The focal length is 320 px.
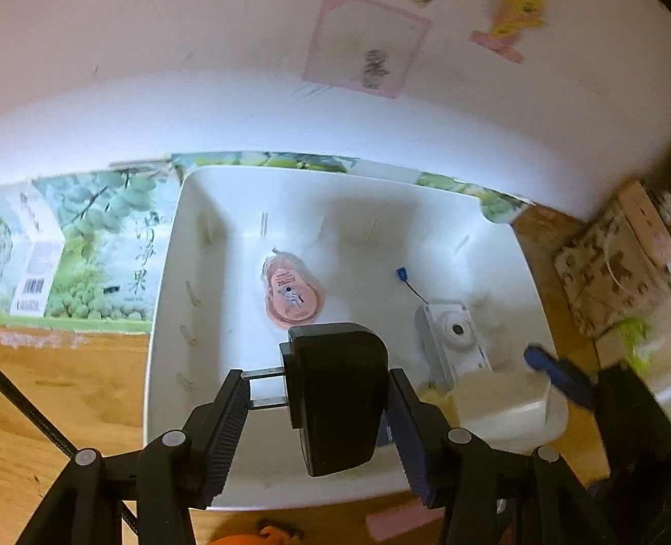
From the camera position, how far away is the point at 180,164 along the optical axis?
22.2 centimetres

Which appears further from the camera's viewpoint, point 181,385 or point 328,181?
point 328,181

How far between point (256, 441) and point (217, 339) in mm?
90

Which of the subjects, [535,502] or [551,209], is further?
[551,209]

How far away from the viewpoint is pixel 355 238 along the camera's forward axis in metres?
0.330

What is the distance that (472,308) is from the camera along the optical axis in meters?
0.327

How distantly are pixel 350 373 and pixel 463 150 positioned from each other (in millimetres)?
236

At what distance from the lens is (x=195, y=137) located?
0.678 feet

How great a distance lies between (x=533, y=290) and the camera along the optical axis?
253 mm

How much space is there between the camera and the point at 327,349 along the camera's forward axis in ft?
0.324

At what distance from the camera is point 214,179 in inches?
9.44

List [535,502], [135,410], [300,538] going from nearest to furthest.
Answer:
[535,502], [300,538], [135,410]

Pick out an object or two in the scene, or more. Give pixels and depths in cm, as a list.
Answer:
- black power adapter (339, 395): 9.9 cm
- pink bar (400, 522): 18.2 cm
- cream box (502, 405): 14.1 cm
- green printed carton (73, 262): 24.4 cm
- white bin (160, 344): 16.1 cm
- pink round pack (293, 298): 26.4 cm

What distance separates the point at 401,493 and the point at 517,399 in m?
0.143

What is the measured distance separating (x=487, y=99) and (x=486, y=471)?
254 millimetres

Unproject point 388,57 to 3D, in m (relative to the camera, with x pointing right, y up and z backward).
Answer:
(0.038, 0.147, -0.176)

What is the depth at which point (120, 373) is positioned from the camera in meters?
0.209

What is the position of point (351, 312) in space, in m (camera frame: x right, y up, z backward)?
(0.015, -0.037, -0.290)
